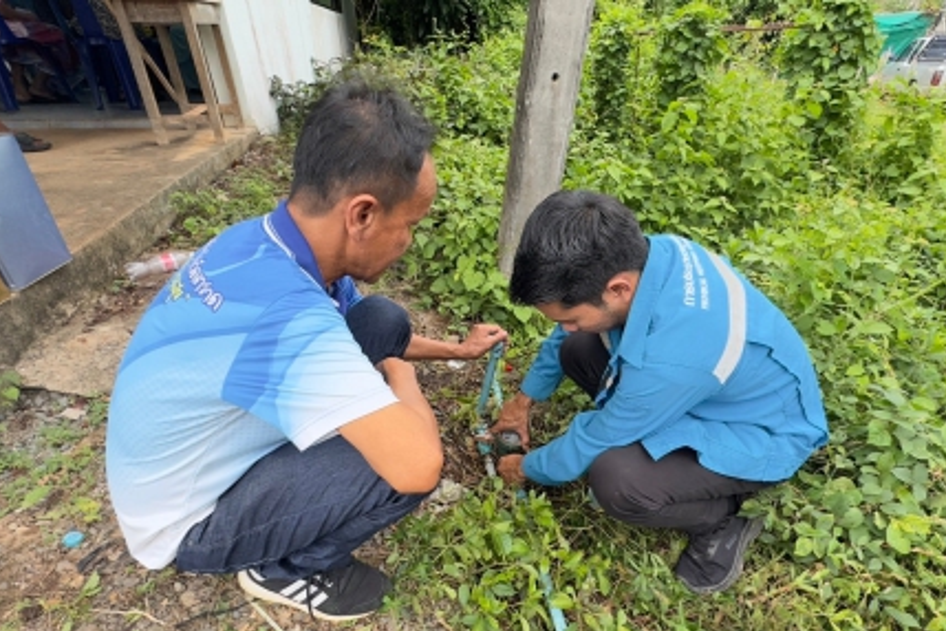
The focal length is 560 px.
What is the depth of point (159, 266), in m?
2.666
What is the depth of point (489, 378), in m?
2.477
